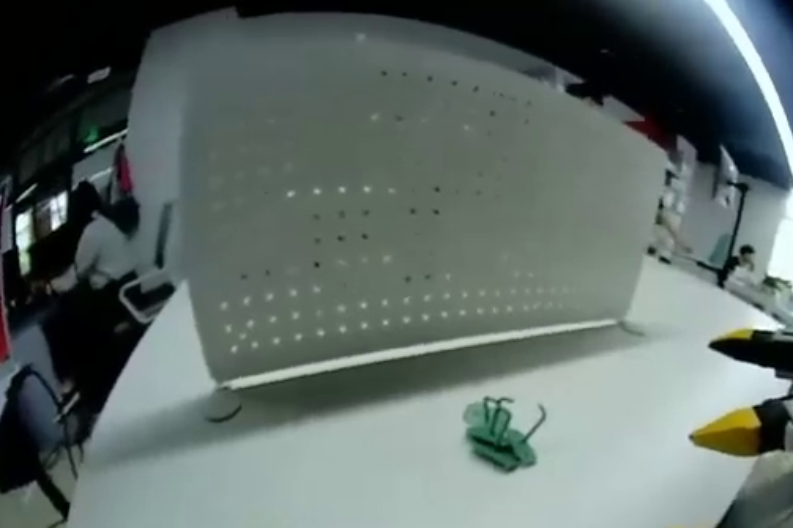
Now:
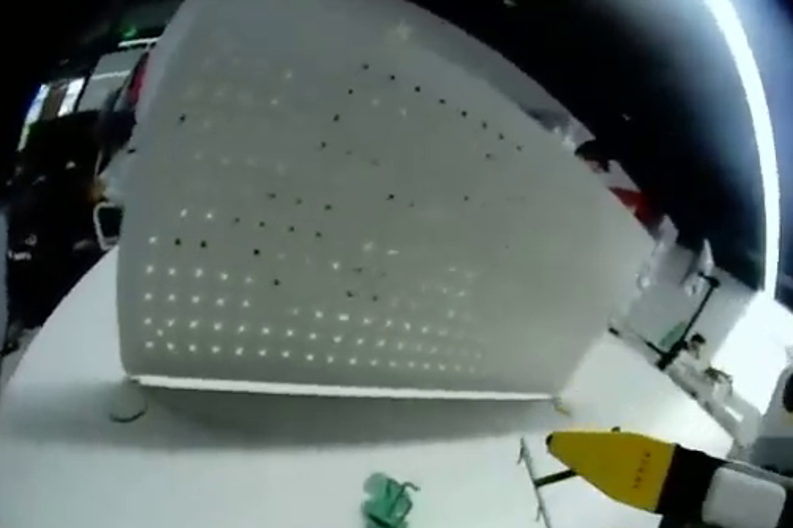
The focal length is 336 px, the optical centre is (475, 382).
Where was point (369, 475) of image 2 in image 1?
[466, 407]
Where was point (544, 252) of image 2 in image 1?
[569, 181]
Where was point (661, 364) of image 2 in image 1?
[719, 283]
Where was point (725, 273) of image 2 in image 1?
[752, 178]
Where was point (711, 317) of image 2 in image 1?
[752, 223]
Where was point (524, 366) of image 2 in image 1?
[584, 293]
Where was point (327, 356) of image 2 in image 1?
[402, 318]
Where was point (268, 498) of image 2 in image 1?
[376, 446]
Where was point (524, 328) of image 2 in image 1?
[573, 256]
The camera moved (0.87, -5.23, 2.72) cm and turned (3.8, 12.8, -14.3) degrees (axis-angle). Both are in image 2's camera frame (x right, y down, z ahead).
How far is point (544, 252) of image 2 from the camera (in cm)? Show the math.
In image 1: (569, 181)
Lens distortion: too large to triangulate
Depth by eye ≈ 40.5 cm
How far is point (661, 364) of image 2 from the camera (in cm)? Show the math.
In image 1: (719, 283)
Lens distortion: too large to triangulate
Depth by eye ≈ 210.4 cm
